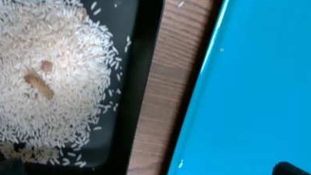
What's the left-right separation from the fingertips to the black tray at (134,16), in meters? left: 0.012m
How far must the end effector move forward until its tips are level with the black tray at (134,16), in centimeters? 14.0cm
